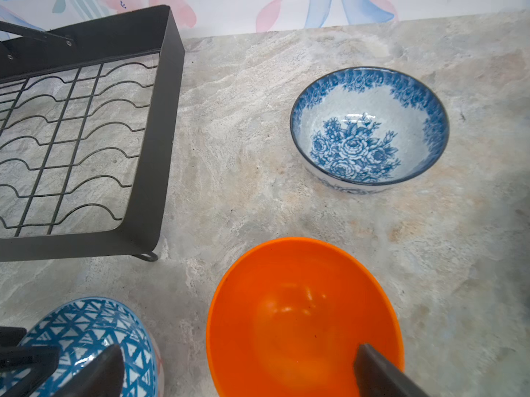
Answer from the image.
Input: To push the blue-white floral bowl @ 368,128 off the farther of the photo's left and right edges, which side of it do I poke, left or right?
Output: right
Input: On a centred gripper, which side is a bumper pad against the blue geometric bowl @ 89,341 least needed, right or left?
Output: right
